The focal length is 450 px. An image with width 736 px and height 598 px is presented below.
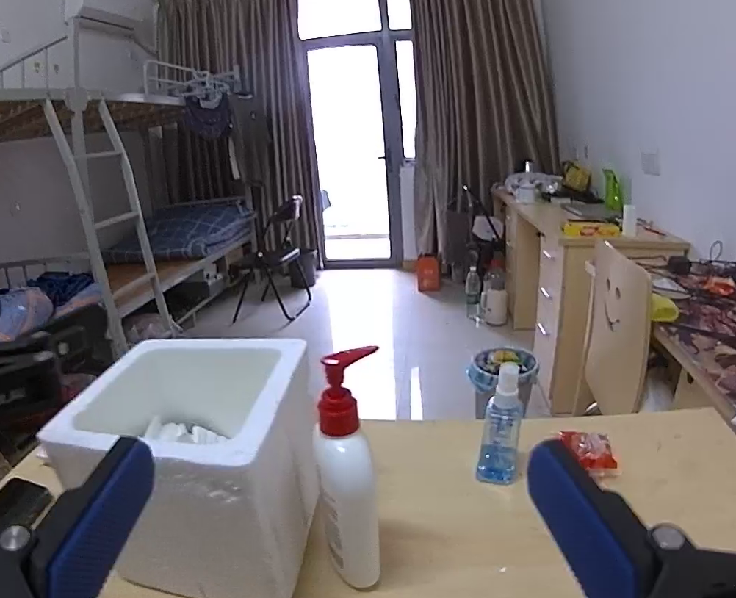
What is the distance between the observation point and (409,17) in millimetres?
3193

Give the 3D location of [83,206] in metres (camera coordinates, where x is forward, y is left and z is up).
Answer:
(1.501, 1.119, 0.379)

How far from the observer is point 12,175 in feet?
6.81

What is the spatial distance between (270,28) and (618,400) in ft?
11.94

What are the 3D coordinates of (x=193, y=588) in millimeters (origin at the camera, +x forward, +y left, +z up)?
(284, 135, -230)

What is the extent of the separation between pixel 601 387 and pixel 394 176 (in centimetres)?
293.1

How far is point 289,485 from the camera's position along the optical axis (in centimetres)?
29.9

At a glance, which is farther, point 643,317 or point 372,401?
point 372,401

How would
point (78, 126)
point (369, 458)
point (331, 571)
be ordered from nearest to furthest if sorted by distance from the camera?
point (369, 458)
point (331, 571)
point (78, 126)

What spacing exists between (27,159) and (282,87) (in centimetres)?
207.3

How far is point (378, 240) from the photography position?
388.2 centimetres

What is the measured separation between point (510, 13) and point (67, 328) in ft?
12.48

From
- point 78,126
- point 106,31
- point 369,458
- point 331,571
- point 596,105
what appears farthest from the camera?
point 106,31

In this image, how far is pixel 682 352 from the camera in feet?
2.14

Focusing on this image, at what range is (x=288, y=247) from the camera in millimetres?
3074

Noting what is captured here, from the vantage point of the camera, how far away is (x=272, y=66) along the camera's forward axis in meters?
3.31

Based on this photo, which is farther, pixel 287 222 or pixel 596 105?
pixel 287 222

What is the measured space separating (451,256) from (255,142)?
178.1 cm

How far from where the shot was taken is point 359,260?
3.89 m

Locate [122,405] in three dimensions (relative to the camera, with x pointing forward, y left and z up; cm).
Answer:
(34.0, 21.2, -9.1)

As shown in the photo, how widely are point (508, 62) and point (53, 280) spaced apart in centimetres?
339.3

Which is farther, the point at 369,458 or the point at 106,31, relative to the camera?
the point at 106,31

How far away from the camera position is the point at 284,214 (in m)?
2.77
